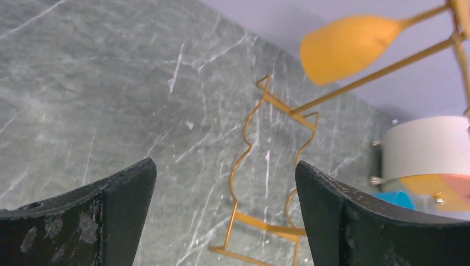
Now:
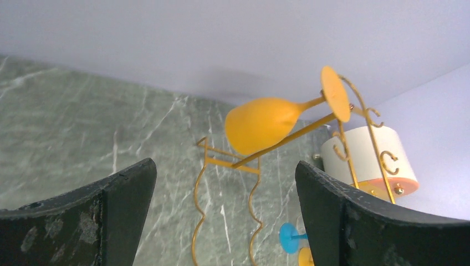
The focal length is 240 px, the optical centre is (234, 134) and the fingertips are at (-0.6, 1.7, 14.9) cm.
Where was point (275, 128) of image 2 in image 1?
[365, 49]
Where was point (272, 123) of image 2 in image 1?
[361, 43]
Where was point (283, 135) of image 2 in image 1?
[373, 60]
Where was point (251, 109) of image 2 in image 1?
[335, 30]
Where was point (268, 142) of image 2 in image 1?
[353, 67]
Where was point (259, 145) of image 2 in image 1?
[339, 72]
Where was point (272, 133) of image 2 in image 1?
[361, 55]
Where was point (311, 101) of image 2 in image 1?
[418, 16]
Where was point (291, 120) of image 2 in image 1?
[387, 39]
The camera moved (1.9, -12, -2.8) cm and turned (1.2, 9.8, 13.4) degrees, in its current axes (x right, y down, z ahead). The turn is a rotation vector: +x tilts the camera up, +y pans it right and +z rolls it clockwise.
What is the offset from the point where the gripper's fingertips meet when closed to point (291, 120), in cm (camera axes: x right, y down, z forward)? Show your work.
In image 1: (387, 39)
Lens distortion: small
Without the rotation = (387, 39) rotated by (-1.2, -9.8, -13.4) degrees = (311, 26)
Parallax in y = 26 - 120 = -94 px
Pixels from centre = 26 - 134 = -108 px
Depth = (focal length × move down - pixels from centre × move ahead) / parallax = (240 × (-12) - (-108) × (-2.8)) / (-94) = (-2880 - 302.4) / (-94) = -3182.4 / (-94) = 33.9 cm
Right of the camera = (x - centre x) × depth / focal length = (291 - 234) × 33.9 / 240 = 8.1 cm
Down from the camera = (y - centre y) × depth / focal length = (120 - 134) × 33.9 / 240 = -2.0 cm
Offset = (right, down, depth) - fingertips = (8.1, -2.0, 33.9) - (-0.6, 1.7, 14.9) = (8.7, -3.7, 19.0) cm
Would the fingertips close on that exact spot? no
